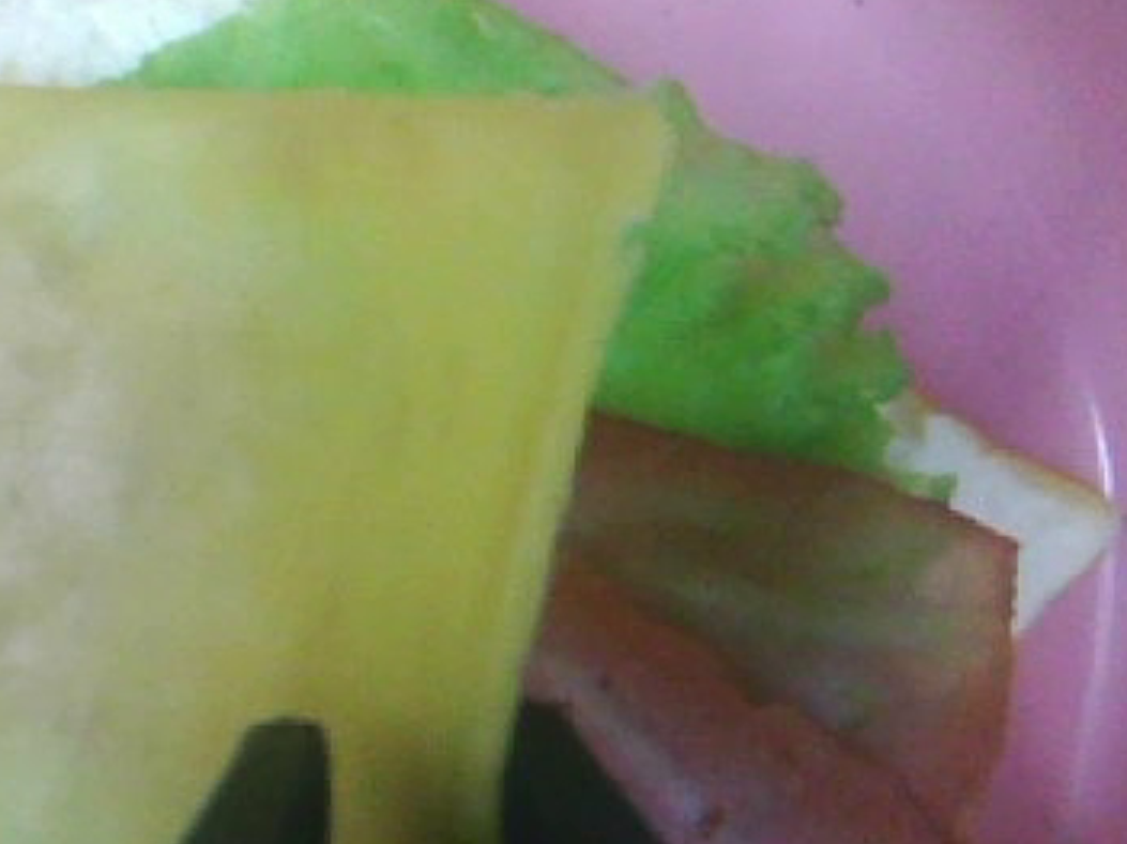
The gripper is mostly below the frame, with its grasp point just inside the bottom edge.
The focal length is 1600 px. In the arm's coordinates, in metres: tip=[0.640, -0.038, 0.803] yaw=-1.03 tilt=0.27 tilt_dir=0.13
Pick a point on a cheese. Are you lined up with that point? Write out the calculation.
Cheese: pixel (184, 537)
Where the gripper would land: (377, 830)
Gap right in the image: about -0.014 m
Gap up in the image: about 0.021 m
Image right, in the arm's axes = (cos(yaw), sin(yaw)) = (cos(-1.03), sin(-1.03)) = (0.515, -0.857)
Image up, in the arm's axes = (-sin(yaw), cos(yaw)) = (0.857, 0.515)
Move = gap right * image right + gap up * image up = -0.014 * (0.515, -0.857) + 0.021 * (0.857, 0.515) = (0.011, 0.023) m
New position = tip + move = (0.640, -0.038) + (0.011, 0.023) = (0.651, -0.015) m
Distance to move = sqrt(0.011^2 + 0.023^2) = 0.025 m
Lined up (within 0.02 m)? 0.025 >= 0.02, so no
